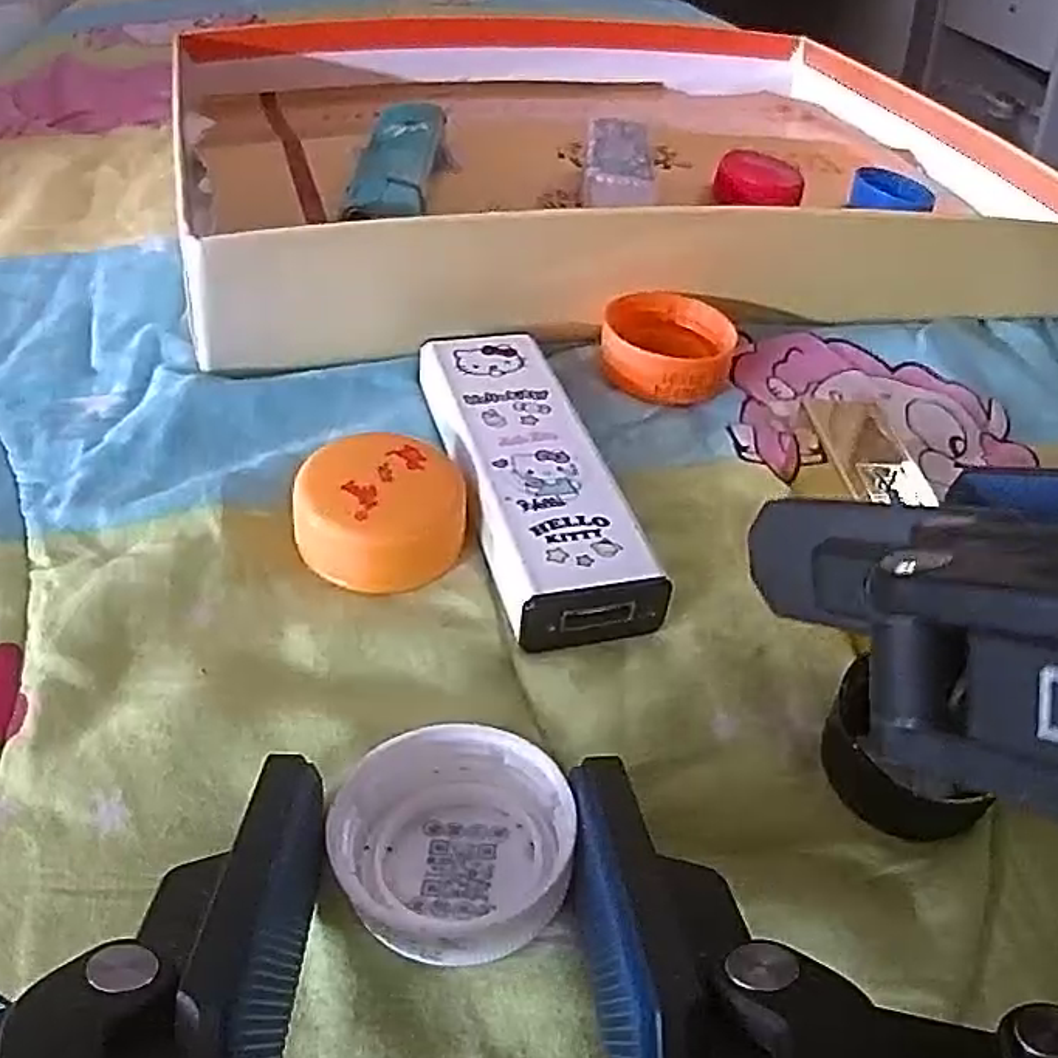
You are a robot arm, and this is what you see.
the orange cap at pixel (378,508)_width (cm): 2.9
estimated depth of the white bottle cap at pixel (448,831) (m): 0.117
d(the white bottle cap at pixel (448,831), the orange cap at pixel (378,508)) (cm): 5.8
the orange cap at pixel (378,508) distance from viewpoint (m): 0.156
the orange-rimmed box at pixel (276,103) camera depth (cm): 35.9
